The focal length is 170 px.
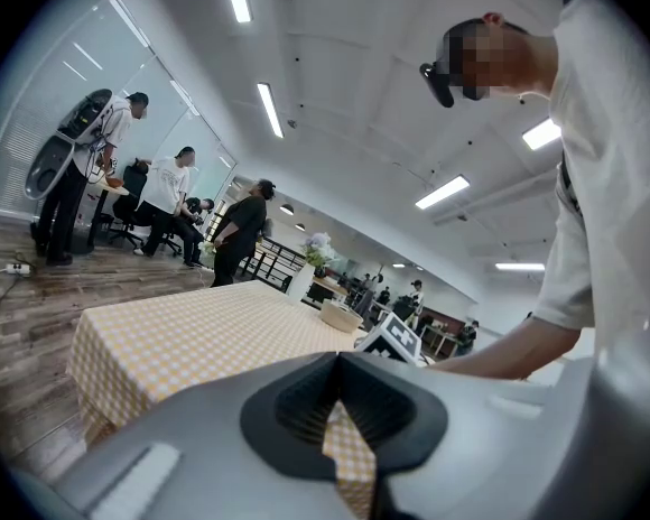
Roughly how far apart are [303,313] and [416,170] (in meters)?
3.767

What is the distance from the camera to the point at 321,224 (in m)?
5.665

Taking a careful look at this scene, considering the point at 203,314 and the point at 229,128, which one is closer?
the point at 203,314

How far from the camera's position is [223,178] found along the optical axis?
362.5 cm

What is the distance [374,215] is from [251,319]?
407.8 centimetres

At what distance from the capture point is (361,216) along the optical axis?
4.036 m

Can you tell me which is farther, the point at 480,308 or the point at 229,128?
the point at 480,308

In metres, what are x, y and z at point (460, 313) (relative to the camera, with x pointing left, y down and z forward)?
(-4.409, 1.721, 4.458)

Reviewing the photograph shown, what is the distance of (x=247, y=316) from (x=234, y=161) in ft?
14.998

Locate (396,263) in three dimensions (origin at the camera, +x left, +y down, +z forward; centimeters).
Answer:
(-231.4, 11.9, 523.4)

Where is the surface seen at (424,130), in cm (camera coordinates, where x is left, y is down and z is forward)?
(-162.3, -218.6, 217.9)

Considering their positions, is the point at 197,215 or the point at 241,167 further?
the point at 241,167

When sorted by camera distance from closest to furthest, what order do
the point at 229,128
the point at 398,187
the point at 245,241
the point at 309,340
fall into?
the point at 309,340 → the point at 245,241 → the point at 229,128 → the point at 398,187

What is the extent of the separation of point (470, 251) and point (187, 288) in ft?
20.946

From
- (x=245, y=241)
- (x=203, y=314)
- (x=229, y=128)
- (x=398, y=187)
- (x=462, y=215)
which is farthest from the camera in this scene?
(x=398, y=187)

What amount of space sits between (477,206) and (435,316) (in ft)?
13.846

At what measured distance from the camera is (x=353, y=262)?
17.547 ft

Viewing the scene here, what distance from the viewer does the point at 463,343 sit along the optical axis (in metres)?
3.680

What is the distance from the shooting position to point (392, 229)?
4045 millimetres

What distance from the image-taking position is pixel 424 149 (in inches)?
99.33

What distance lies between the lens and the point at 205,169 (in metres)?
2.932

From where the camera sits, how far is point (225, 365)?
0.784ft

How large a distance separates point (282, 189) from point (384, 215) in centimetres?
261.9
